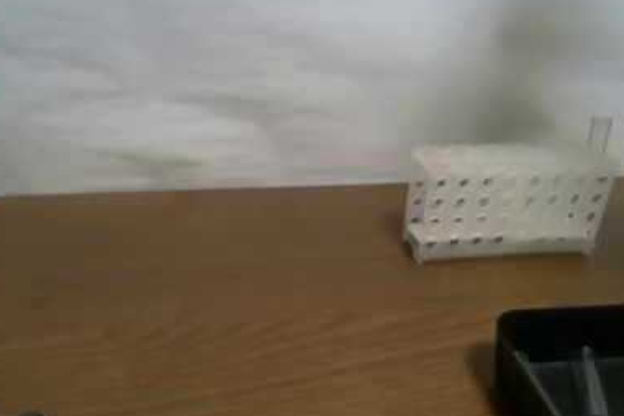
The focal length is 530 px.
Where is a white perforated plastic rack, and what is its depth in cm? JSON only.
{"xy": [503, 198], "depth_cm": 47.4}
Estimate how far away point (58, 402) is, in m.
0.33
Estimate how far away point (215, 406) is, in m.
0.33
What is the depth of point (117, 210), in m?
0.57
